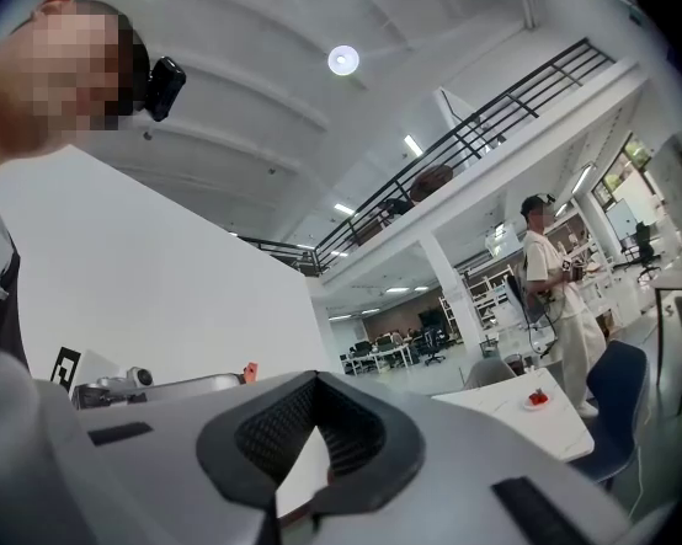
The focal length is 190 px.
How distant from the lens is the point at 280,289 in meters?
1.574

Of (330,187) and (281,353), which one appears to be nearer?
(281,353)

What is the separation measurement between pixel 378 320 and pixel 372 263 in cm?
437.1

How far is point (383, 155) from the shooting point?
191.92 inches

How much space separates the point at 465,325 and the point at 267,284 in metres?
2.483

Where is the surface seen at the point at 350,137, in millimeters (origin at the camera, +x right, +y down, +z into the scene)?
(269, -3157, 3861)

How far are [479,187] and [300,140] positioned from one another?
13.044ft

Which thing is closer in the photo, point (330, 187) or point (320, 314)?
point (330, 187)

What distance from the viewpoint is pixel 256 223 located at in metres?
5.961

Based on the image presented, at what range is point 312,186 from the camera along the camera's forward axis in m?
4.725

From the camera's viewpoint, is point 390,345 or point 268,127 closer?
point 268,127

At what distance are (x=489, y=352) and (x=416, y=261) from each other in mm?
2548

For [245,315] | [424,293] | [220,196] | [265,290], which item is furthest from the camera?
[424,293]

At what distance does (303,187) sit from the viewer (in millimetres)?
4892

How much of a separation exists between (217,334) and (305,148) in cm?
485.5

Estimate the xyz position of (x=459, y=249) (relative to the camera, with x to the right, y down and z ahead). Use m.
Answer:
(2.896, -0.590, 4.195)

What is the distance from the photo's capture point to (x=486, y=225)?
3502mm

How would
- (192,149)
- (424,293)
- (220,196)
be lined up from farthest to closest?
1. (424,293)
2. (220,196)
3. (192,149)

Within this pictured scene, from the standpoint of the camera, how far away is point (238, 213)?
5312mm

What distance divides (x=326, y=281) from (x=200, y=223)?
2.974 m

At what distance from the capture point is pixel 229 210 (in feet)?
16.714

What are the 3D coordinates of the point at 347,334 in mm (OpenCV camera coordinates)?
(276, 2305, 6758)

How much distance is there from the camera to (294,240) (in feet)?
23.216
